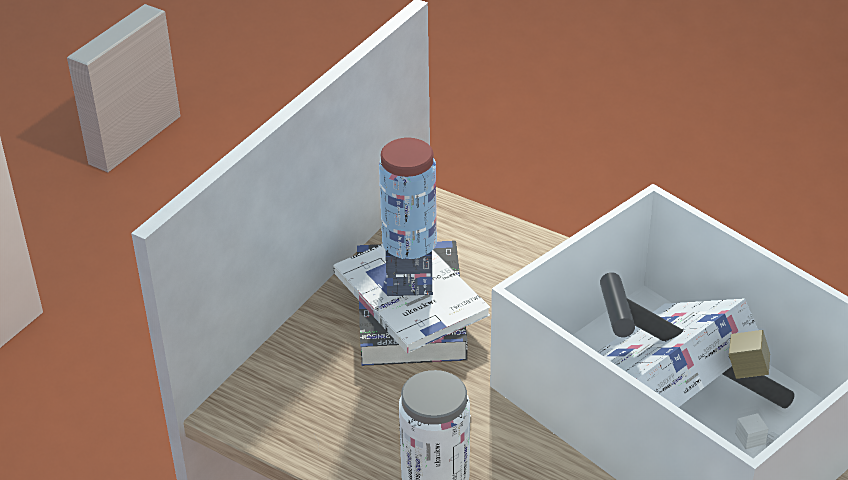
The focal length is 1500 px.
nearer to lens (the surface at (629, 126) / the book at (412, 311)): book at (412, 311)
distance camera to the block at (749, 354) (feet): 6
depth order the jar at (408, 198) vs the surface at (6, 126) - farther: surface at (6, 126)
Euclidean distance the jar at (408, 198) to the surface at (52, 53) (feet): 8
the block at (749, 354) to the surface at (6, 126) straight line (feet): 8
viewer distance to the surface at (52, 53) (feet): 13
estimated depth of the surface at (452, 262) (feet): 7
greater camera distance (the surface at (598, 312), the surface at (254, 111)): surface at (254, 111)
